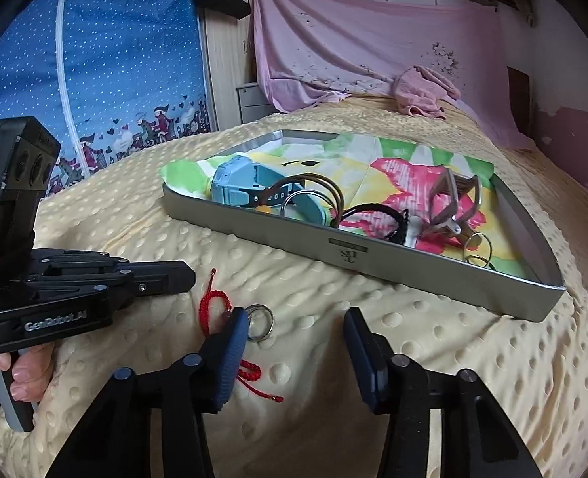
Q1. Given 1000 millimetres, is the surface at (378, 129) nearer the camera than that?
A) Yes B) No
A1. A

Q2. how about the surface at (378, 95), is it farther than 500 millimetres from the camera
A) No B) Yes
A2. B

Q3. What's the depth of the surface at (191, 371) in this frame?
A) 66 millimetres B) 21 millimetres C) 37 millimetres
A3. A

